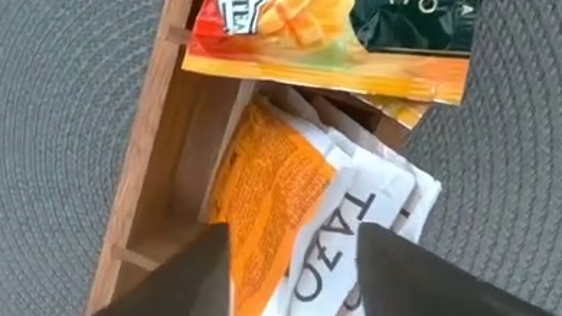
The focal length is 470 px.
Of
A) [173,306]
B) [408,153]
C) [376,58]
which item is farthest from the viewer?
[408,153]

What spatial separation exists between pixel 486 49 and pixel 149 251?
0.465 ft

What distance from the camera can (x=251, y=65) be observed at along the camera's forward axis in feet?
0.424

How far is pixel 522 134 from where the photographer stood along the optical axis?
0.592 ft

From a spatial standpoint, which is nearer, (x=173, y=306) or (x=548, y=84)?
(x=173, y=306)

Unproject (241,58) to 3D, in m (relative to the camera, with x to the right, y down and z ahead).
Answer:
(-0.011, -0.028, 0.130)

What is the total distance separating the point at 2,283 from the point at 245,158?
0.162 m

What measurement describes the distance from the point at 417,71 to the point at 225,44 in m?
0.052

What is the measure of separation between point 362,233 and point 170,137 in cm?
7.6

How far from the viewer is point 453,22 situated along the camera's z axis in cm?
11.3

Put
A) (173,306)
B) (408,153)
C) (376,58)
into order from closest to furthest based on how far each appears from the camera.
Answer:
1. (173,306)
2. (376,58)
3. (408,153)

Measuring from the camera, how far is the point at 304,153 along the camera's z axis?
0.432 ft

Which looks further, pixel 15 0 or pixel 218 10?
pixel 15 0

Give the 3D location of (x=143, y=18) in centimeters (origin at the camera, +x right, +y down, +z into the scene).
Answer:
(-5.6, -5.6, 18.6)

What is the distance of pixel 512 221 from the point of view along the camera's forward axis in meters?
0.189

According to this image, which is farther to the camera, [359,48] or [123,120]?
[123,120]

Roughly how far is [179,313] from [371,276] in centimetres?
4.8

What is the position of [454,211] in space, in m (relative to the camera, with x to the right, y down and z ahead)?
(0.069, 0.021, 0.191)

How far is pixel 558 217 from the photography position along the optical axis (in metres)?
0.186

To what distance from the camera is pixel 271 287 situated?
0.424ft

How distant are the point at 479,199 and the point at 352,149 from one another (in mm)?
93

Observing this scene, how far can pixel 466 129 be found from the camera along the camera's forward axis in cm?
18.2

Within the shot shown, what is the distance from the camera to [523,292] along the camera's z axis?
0.641ft
